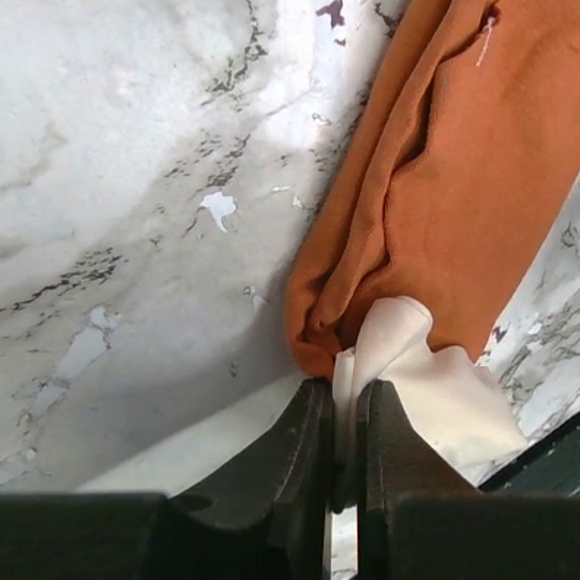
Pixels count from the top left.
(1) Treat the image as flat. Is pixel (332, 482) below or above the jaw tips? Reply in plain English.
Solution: Pixel (332, 482) appears below the jaw tips in the image.
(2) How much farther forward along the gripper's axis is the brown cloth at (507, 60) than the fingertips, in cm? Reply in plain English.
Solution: The remaining forward travel before the fingers are even with the brown cloth at (507, 60) is 6.0cm.
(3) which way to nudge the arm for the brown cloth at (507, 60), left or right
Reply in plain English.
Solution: Relative to my fingers, the brown cloth at (507, 60) is on my right.
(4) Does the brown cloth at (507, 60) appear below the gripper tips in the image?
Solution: No.
